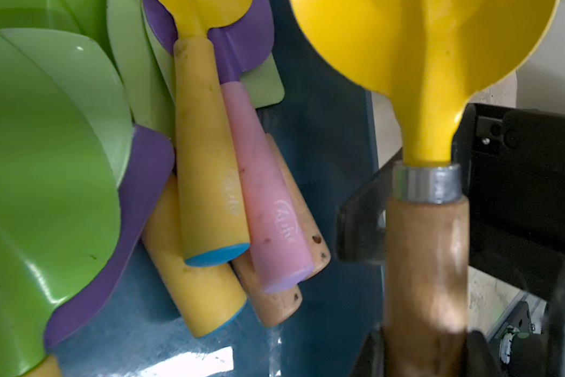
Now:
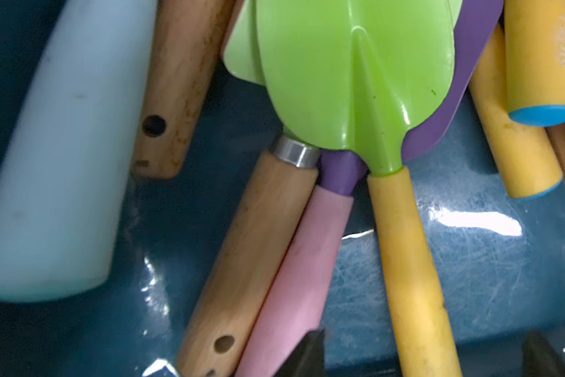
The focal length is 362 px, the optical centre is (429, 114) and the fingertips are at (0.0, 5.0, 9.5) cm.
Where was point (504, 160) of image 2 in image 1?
[186, 304]
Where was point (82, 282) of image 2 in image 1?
out of view
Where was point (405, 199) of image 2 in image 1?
out of view
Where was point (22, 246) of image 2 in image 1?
out of view
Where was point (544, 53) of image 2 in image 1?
[214, 203]
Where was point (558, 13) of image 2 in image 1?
[225, 166]
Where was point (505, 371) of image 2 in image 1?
out of view
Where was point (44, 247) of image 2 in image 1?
out of view
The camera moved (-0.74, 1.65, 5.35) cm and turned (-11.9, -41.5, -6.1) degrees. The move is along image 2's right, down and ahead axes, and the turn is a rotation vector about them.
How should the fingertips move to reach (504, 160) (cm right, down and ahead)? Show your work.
Match in image 1: (186, 304)
Lens distortion: small
With the camera's turn undone = (186, 304) rotated by (11.9, 41.5, 6.1) degrees = (473, 184)
Disparity in x = 473 - 504 = -31 px
Pixels from centre = 473 - 429 = 44 px
Depth = (focal length * move right - pixels from centre * move ahead) / disparity = (362 * (-0.74) - 44 * 5.35) / (-31) = (-267.88 - 235.4) / (-31) = -503.28 / (-31) = 16.2 cm
Right of the camera ~ 3.4 cm
Down from the camera ~ 1.9 cm
From the fingertips = (right, down, depth) - fingertips = (3.4, 1.9, 16.2) - (0.0, 5.0, 9.5) = (3.4, -3.1, 6.7) cm
Would the fingertips close on that exact spot? no
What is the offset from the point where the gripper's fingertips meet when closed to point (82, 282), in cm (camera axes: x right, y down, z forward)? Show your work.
Match in image 1: out of view, so can't triangulate
Depth ~ 9.2 cm
Right of the camera ~ -8.9 cm
Down from the camera ~ 4.1 cm
From the fingertips = (right, down, depth) - fingertips = (-8.9, 4.1, 9.2) - (0.0, 5.0, 9.5) = (-8.9, -0.9, -0.3) cm
Would the fingertips close on that exact spot? no
